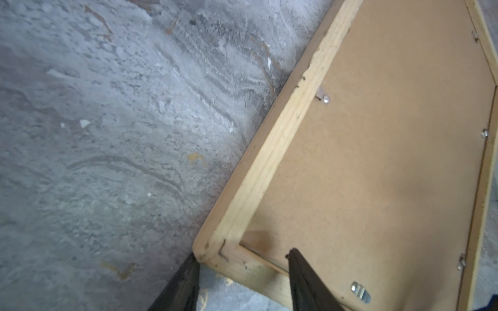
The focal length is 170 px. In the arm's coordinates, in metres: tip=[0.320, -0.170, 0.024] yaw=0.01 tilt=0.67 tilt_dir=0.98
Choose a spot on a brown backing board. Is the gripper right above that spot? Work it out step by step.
Brown backing board: pixel (369, 198)
Spot straight below the gripper: (242, 260)
Gap right in the image ≈ 0.114 m
Gap up in the image ≈ 0.024 m
Image right, in the arm's axes = (cos(yaw), sin(yaw)) = (cos(0.01), sin(0.01)) = (1.000, 0.010)
Image up, in the arm's axes = (-sin(yaw), cos(yaw)) = (-0.010, 1.000)
Move = gap right * image right + gap up * image up = 0.114 * (1.000, 0.010) + 0.024 * (-0.010, 1.000) = (0.114, 0.025) m
New position = tip + move = (0.320, -0.170) + (0.114, 0.025) = (0.434, -0.145) m
Distance to move = sqrt(0.114^2 + 0.025^2) = 0.117 m
Lined up (within 0.02 m)? 0.117 >= 0.02, so no
